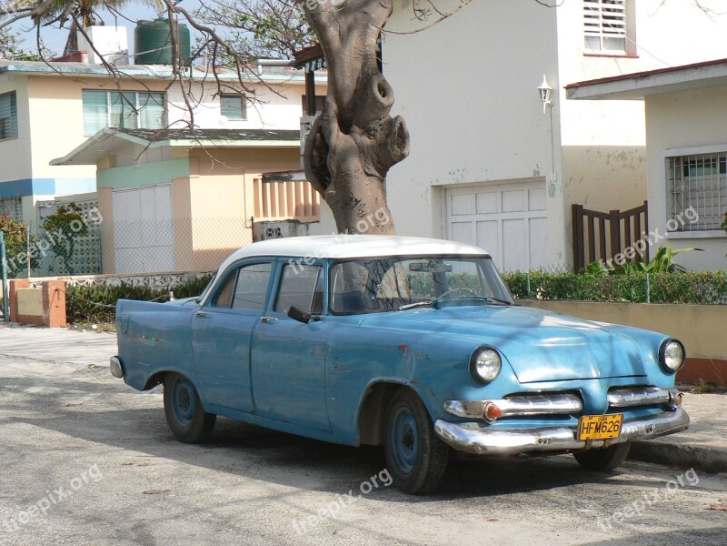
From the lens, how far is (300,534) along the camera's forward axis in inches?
236

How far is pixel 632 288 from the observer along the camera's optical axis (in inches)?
460

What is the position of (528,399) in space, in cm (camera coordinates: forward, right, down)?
(647, 99, 76)

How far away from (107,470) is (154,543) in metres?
2.09

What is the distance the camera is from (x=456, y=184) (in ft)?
60.1

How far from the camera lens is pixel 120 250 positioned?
26266mm

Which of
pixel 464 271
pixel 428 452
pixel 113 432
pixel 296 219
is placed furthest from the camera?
pixel 296 219

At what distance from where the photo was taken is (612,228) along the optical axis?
15.8m

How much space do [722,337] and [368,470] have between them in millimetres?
4673

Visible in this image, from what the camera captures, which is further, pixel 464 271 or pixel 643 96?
pixel 643 96

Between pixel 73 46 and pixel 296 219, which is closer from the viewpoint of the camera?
pixel 296 219

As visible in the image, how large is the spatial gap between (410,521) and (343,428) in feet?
3.73

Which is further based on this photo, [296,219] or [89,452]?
[296,219]

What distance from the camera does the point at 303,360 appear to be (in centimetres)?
748

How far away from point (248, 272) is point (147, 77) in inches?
905

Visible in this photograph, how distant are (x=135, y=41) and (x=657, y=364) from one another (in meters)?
26.6

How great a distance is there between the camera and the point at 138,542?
19.2ft

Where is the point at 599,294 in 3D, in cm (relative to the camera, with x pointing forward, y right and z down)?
(1202, 264, 24)

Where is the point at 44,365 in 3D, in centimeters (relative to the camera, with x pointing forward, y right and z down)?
(1459, -433, 125)

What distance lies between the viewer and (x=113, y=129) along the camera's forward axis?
24.5 metres

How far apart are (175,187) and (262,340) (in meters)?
17.3

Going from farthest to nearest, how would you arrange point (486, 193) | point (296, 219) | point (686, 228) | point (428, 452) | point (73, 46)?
point (73, 46), point (296, 219), point (486, 193), point (686, 228), point (428, 452)

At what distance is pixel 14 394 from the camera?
39.2 feet
